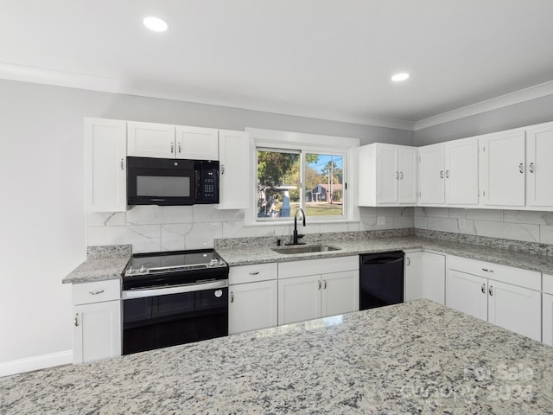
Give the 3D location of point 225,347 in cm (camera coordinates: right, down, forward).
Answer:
(-17, 47, 95)

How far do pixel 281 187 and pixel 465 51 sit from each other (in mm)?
2107

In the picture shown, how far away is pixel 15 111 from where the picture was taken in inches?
93.9

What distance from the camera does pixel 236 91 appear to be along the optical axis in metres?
2.86

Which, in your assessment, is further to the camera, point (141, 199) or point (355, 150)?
point (355, 150)

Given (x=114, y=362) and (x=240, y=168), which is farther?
(x=240, y=168)

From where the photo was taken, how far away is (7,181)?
2371mm

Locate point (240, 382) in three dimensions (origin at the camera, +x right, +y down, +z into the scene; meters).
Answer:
(-0.10, 0.47, 0.76)

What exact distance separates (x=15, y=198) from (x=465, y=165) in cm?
429

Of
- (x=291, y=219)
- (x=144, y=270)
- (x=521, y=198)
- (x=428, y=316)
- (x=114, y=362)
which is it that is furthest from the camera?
(x=291, y=219)

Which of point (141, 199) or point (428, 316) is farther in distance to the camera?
point (141, 199)

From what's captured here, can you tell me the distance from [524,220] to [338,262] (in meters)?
1.94

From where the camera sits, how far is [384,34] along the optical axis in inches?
73.9

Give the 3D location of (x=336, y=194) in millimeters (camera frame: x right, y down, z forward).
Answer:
(792, -177, 3781)

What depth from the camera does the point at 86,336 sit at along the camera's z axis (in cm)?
202

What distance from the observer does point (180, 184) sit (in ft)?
8.27

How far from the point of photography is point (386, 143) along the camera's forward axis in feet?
12.2

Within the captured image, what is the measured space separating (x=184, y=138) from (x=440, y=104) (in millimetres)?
2835

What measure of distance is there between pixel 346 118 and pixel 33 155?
129 inches

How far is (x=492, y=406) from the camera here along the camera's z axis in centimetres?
66

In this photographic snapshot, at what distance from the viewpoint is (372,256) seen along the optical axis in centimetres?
303

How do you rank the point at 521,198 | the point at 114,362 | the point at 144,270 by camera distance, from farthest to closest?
the point at 521,198 > the point at 144,270 > the point at 114,362

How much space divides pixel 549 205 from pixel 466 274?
0.90 metres
